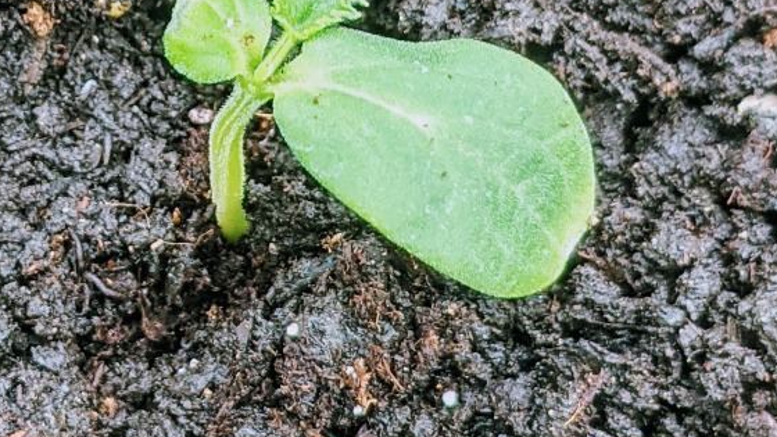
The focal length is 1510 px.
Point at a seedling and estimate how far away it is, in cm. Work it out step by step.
Pixel: (391, 124)
Opposite edges: (175, 7), (584, 229)
Span in pixels = √((584 − 175)² + (229 − 7)²) = 465 px
Actual span ≈ 4.7 cm
Distance from the camera = focal length × actual span ÷ span in pixels = 1510 × 4.7 ÷ 465 = 15.3 cm
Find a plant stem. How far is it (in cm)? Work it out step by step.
Pixel: (235, 136)
Opposite edges: (218, 229), (283, 29)
Span in pixels = √((283 − 218)² + (229 − 29)²) = 210 px
Actual span ≈ 2.2 cm
Distance from the camera = focal length × actual span ÷ span in pixels = 1510 × 2.2 ÷ 210 = 15.8 cm
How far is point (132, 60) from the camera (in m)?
0.17
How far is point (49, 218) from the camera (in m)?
0.17
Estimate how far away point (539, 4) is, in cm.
17.1
